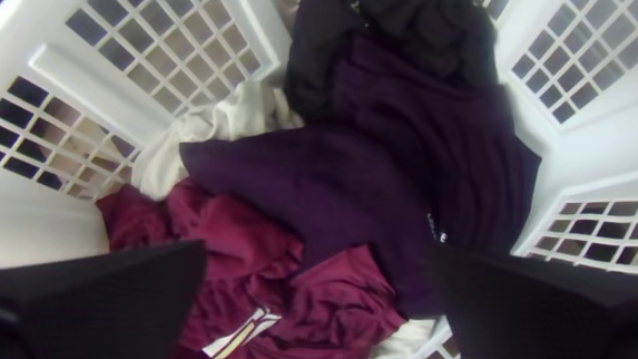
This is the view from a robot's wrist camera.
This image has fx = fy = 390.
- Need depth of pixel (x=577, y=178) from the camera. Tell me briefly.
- The distance between the lens and pixel (x=577, y=178) is 31.1 centimetres.
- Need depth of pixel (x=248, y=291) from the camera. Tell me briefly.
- The distance between the lens and pixel (x=248, y=291) is 29.4 centimetres.
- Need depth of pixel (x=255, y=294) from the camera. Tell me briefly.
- The distance between the lens and pixel (x=255, y=294) is 29.3 centimetres.
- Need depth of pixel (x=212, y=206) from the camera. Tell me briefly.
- The distance between the lens and pixel (x=212, y=206) is 28.5 centimetres.
